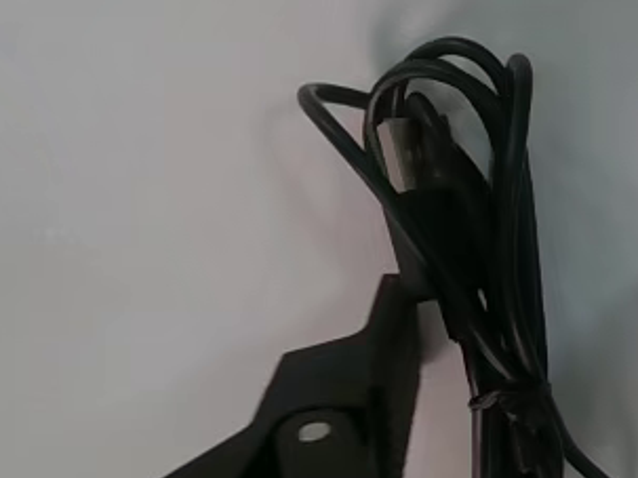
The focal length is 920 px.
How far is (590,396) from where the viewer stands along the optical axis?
0.169 m

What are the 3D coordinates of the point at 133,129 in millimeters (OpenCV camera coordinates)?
(-30, -18, 167)

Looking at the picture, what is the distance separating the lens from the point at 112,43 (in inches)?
6.61

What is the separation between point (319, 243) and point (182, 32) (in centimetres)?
4.3

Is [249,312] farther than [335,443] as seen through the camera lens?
Yes

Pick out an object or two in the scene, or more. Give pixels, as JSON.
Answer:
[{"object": "mouse cord", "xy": [466, 205]}]

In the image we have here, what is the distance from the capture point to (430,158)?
15.4cm

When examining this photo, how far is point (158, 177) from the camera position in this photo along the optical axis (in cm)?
16.7

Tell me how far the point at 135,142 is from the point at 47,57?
0.019m

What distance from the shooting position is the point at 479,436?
0.156 meters

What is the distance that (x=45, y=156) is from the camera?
166mm

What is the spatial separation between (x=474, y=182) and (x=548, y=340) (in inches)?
1.40

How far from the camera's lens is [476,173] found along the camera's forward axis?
0.518ft

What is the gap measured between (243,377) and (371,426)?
48mm

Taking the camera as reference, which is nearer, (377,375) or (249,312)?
(377,375)

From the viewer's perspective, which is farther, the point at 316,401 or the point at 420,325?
the point at 420,325

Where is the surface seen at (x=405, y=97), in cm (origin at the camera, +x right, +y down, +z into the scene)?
(1.5, -2.4, 16.1)

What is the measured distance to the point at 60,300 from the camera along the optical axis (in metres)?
0.165
